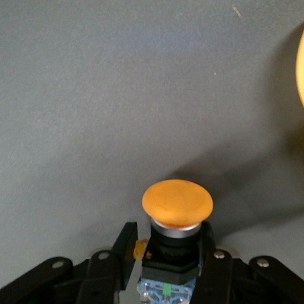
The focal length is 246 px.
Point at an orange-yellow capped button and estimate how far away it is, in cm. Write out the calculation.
Position in the image: (176, 205)
Opposite edges: (142, 203), (213, 203)
Size in the image = 213 − 142 = 71 px
True size ≈ 3.7 cm
Distance from the camera = focal length × true size ÷ size in the image = 246 × 3.7 ÷ 71 = 12.8 cm
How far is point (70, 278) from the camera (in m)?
0.107
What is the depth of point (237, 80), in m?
0.134
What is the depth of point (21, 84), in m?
0.147
